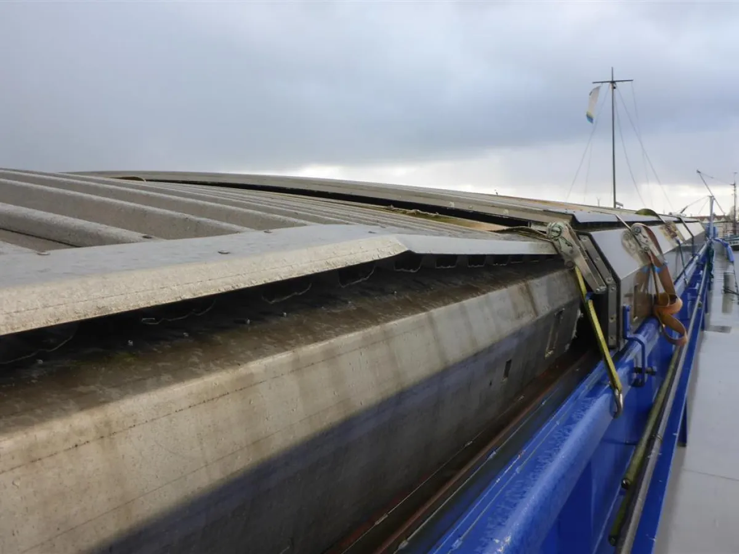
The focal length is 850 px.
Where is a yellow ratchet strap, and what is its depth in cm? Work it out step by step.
Pixel: (602, 344)
Opposite edges: (576, 266), (623, 409)
Span in the image = √((623 − 576)² + (409 − 266)²) = 151 px
True span ≈ 58.5 cm
Distance from the camera = focal length × true span ÷ span in the image = 850 × 58.5 ÷ 151 = 329.3 cm
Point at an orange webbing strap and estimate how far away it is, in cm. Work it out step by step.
Pixel: (667, 294)
Opposite edges: (643, 224), (677, 344)
Span in the image = √((677 − 643)² + (344 − 224)²) = 125 px
True span ≈ 65.8 cm
Distance from the camera = focal length × true span ÷ span in the image = 850 × 65.8 ÷ 125 = 447.4 cm
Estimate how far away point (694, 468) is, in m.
4.91
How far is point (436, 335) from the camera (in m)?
2.88
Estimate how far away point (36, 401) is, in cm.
213.3
